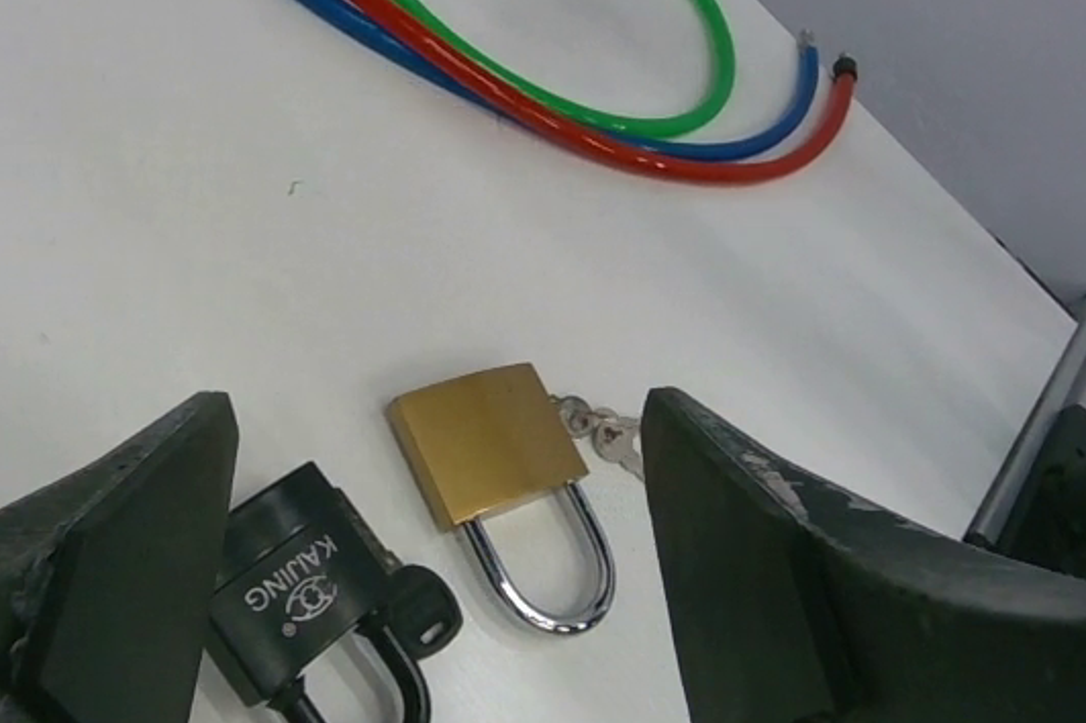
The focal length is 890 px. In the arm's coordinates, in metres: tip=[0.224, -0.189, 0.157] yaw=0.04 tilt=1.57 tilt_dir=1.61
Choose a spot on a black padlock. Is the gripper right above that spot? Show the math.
Black padlock: pixel (313, 585)
Spot straight below the gripper: (250, 636)
Offset right in the image: about 0.016 m
Offset up in the image: about 0.015 m
Image right, in the arm's axes = (cos(yaw), sin(yaw)) = (cos(0.04), sin(0.04)) = (0.999, 0.040)
Image up, in the arm's axes = (-sin(yaw), cos(yaw)) = (-0.040, 0.999)
Move = offset right * image right + offset up * image up = 0.016 * (0.999, 0.040) + 0.015 * (-0.040, 0.999) = (0.015, 0.016) m
Goal = tip + move = (0.224, -0.189) + (0.015, 0.016) = (0.239, -0.173) m
Length of the move = sqrt(0.015^2 + 0.016^2) = 0.022 m
Lined up (within 0.02 m)? 0.022 >= 0.02, so no
